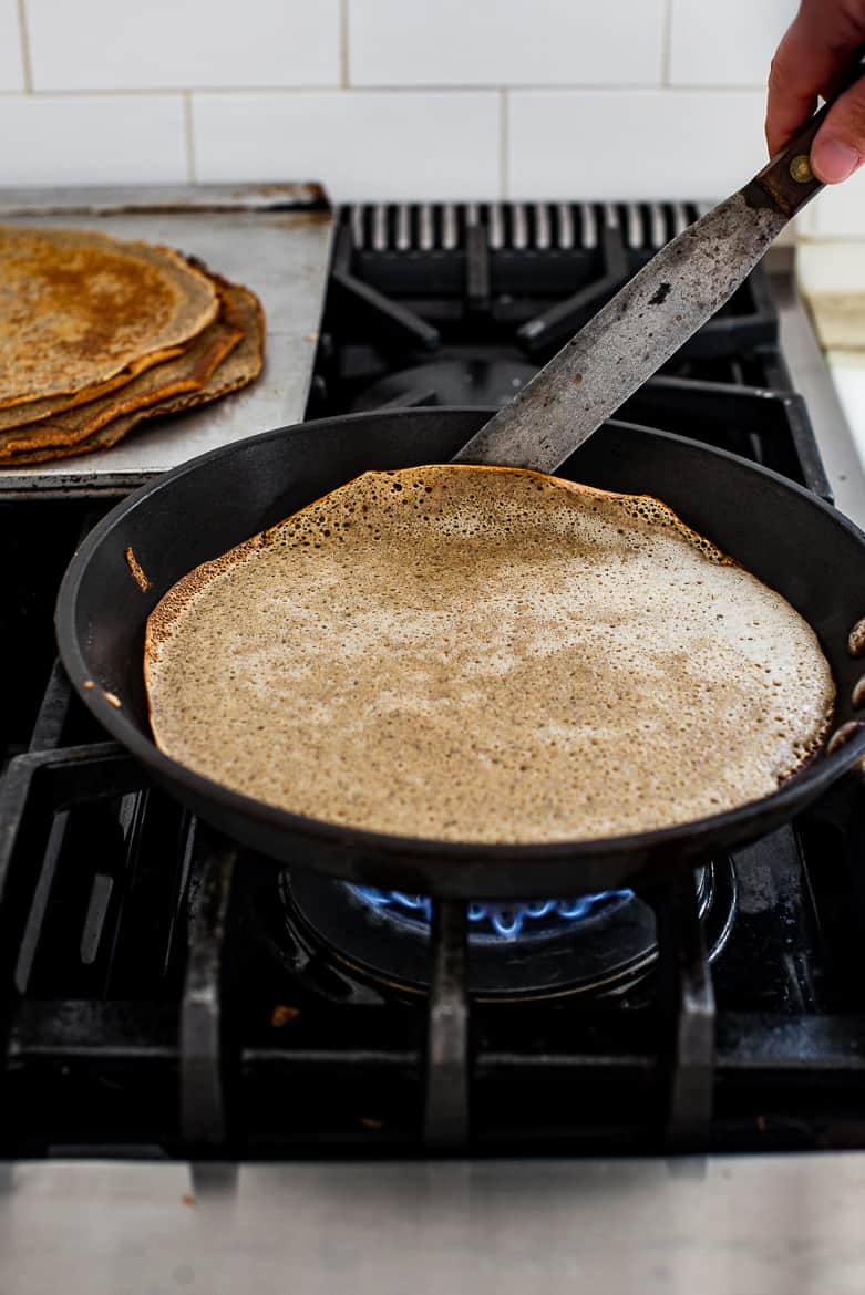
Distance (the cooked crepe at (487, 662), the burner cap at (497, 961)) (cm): 10.6
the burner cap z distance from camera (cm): 68.1
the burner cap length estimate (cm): 14.8
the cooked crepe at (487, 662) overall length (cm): 24.1
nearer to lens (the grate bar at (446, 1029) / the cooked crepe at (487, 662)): grate bar
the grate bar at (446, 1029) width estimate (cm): 1.2
